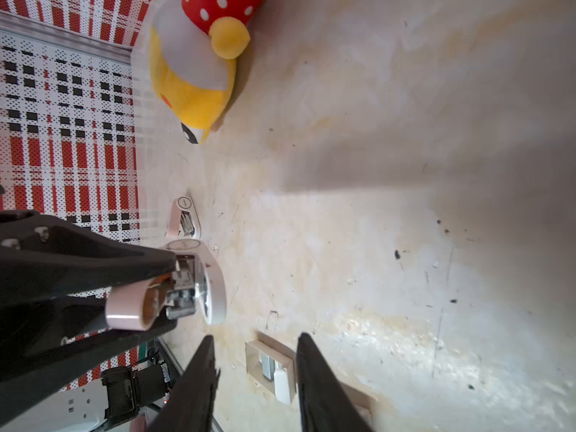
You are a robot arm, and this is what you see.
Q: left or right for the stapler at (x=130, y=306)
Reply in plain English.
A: It's left for the stapler at (x=130, y=306).
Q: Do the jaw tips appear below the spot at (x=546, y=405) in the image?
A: No.
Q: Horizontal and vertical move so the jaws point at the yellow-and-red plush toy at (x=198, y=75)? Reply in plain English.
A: 5 cm left and 9 cm up, roughly.
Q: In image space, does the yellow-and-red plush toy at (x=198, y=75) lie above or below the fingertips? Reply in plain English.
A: In the image, the yellow-and-red plush toy at (x=198, y=75) is above the fingertips.
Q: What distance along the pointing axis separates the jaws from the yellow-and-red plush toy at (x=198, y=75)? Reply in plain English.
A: Roughly 19 cm.
